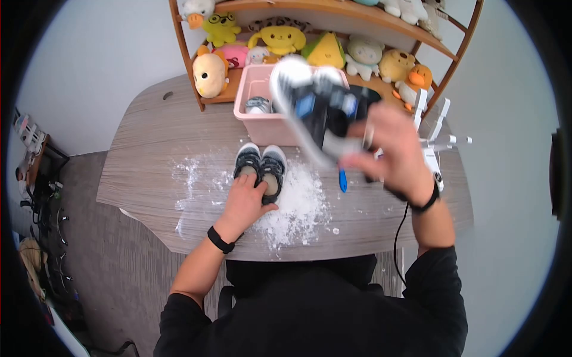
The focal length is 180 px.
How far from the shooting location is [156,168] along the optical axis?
0.55 m

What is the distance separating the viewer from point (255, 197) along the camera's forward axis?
42.2 cm

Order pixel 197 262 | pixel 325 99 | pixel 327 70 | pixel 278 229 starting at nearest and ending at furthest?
pixel 325 99 < pixel 327 70 < pixel 197 262 < pixel 278 229

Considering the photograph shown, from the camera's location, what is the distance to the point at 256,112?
17.22 inches

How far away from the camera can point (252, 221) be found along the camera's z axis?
0.41 m

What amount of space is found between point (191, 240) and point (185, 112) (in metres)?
0.50

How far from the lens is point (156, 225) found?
472 mm

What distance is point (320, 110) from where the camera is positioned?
8.10 inches

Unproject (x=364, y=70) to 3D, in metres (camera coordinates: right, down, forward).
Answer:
(0.363, -0.489, 0.698)

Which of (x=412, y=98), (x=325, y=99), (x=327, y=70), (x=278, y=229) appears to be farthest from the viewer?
(x=412, y=98)

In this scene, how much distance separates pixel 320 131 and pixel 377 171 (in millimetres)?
91

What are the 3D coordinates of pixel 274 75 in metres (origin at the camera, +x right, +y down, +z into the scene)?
(-0.016, -0.140, 0.229)

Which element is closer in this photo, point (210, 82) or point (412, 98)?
point (210, 82)

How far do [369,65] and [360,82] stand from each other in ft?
0.32

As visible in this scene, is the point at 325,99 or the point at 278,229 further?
the point at 278,229

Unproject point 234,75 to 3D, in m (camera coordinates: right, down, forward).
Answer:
(-0.222, -0.429, 0.677)

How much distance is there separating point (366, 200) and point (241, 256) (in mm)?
422

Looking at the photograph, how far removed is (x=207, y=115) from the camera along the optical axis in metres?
0.63

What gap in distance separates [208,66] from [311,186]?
521mm

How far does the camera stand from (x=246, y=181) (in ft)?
1.48

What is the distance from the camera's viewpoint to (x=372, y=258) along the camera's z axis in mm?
595

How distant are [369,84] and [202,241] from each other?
89.7cm
